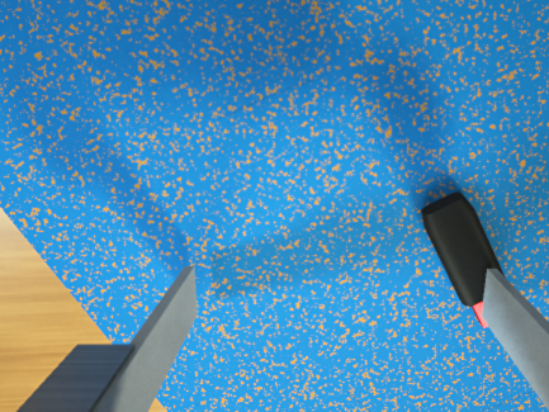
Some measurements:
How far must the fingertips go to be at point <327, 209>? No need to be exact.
1 in in a straight line.

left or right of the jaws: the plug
right

